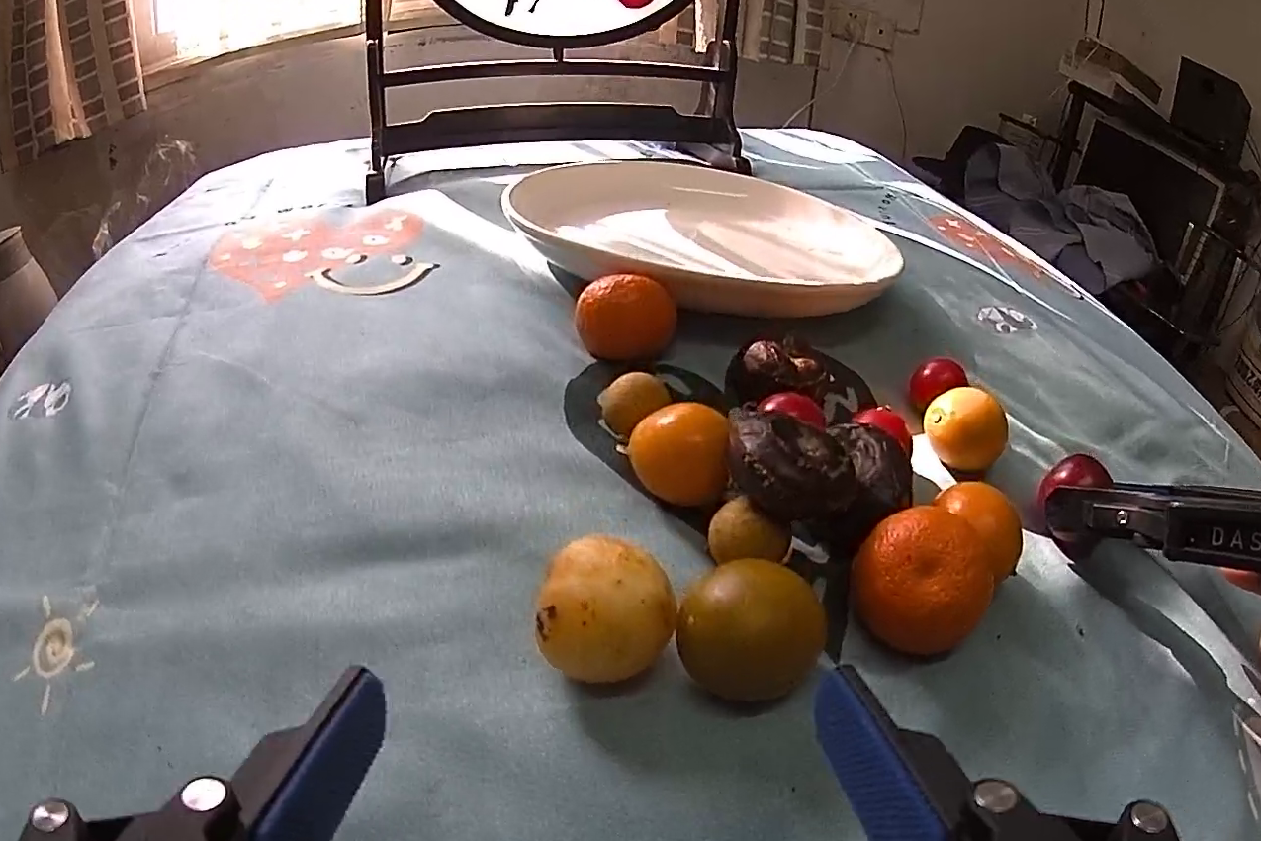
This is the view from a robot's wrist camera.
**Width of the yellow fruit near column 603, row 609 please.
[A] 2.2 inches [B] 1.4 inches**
B

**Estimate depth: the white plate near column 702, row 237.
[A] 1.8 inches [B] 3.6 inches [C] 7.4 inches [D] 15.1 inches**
D

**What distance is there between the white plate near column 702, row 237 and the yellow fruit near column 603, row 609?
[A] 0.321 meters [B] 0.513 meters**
A

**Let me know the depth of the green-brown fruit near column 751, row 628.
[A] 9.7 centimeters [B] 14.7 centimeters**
B

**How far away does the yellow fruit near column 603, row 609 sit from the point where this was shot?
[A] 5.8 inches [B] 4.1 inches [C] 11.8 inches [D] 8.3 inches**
A

